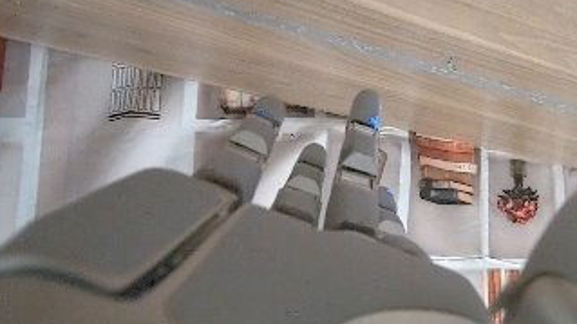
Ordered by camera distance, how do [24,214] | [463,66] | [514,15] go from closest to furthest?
[514,15] < [463,66] < [24,214]

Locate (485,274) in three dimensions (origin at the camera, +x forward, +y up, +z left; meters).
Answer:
(0.667, -0.188, -0.350)

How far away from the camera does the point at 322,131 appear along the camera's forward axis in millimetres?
647

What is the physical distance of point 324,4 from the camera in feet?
1.070

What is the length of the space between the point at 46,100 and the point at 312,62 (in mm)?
360

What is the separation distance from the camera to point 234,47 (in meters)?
0.458

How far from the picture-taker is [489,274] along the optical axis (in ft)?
2.190

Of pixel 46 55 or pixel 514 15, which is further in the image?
pixel 46 55

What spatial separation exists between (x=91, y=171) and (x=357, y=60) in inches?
15.42

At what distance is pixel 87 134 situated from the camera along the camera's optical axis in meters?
0.617

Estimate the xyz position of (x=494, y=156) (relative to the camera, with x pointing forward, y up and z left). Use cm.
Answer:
(69.4, 0.8, -38.8)

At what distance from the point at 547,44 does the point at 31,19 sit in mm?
521

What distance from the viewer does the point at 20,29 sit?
54.5 cm

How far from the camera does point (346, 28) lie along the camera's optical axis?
0.357 meters

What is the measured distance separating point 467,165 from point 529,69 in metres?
0.355

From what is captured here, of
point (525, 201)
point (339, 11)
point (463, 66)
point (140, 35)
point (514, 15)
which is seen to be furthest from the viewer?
point (525, 201)

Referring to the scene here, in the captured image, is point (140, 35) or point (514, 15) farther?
point (140, 35)

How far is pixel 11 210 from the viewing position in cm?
60.0

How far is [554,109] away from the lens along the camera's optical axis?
1.437 feet

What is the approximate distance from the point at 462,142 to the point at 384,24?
1.351ft

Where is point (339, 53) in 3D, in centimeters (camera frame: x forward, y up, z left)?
(41.2, 10.4, -5.3)

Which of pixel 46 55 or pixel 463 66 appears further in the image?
pixel 46 55

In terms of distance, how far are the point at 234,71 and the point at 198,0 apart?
0.167 meters
